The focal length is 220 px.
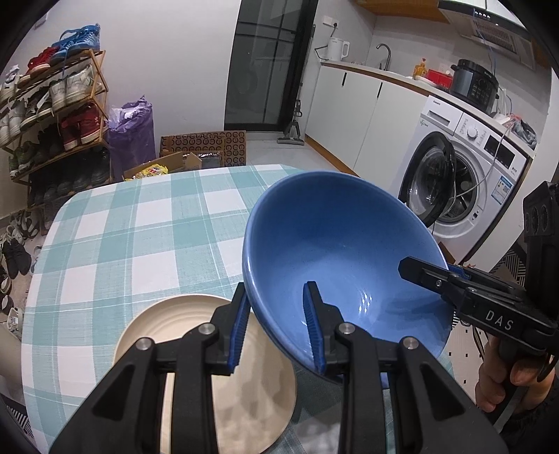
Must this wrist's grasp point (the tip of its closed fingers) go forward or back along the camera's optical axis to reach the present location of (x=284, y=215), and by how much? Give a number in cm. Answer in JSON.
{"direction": "forward", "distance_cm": 3.2}

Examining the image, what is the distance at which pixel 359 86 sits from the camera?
123.1cm

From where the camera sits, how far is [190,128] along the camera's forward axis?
3.347 ft

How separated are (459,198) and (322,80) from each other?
150.8cm

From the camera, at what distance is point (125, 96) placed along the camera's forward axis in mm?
708

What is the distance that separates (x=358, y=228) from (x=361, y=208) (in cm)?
2.0

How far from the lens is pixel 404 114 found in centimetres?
98.4

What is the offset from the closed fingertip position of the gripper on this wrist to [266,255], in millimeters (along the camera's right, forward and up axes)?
(-7, 13, 19)

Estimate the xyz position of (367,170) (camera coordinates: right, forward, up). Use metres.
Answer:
(0.640, 1.400, 0.435)

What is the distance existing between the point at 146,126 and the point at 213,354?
3.312ft

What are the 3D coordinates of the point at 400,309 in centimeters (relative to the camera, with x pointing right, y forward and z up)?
(10.8, 15.7, -6.8)

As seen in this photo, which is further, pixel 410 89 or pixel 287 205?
pixel 410 89

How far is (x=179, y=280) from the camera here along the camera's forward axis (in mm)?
286

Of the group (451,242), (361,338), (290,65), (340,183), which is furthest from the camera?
(290,65)

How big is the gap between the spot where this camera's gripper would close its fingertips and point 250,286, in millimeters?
36

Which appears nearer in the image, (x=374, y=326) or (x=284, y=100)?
(x=374, y=326)

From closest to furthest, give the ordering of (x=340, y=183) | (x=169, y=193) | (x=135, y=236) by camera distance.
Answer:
(x=340, y=183) → (x=135, y=236) → (x=169, y=193)

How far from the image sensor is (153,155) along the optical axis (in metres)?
0.92

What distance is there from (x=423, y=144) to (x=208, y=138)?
1.12 metres

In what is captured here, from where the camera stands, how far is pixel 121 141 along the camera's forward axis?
0.64 meters

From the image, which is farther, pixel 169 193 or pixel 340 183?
pixel 169 193

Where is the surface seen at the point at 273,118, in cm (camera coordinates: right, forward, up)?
(-4.7, 184.3, 107.7)

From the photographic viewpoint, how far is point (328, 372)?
0.07 m

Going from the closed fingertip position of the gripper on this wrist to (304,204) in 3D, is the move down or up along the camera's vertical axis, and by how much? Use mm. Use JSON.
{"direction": "up", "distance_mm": 57}

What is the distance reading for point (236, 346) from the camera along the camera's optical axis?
76 mm

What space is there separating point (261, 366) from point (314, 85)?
2.15 meters

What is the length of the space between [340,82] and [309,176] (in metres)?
1.77
